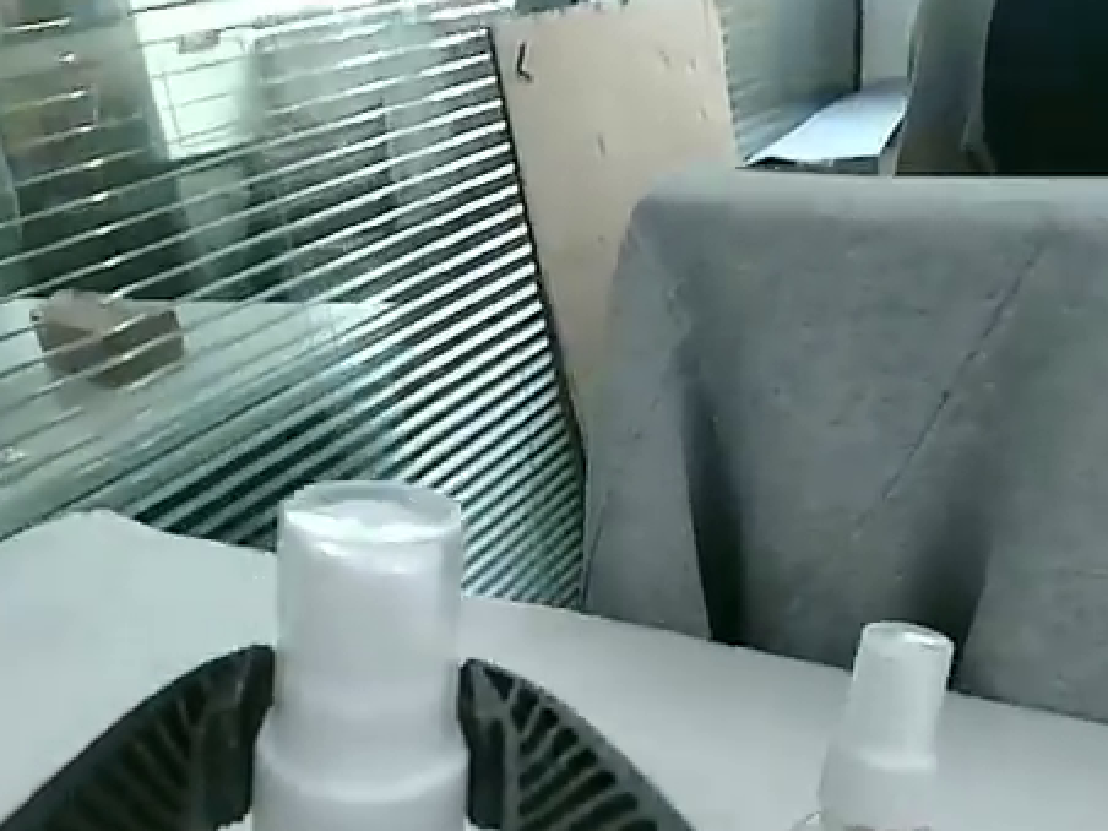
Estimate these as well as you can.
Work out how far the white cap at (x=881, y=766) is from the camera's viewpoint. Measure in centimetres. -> about 24.3 centimetres
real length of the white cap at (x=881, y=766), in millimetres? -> about 45 millimetres
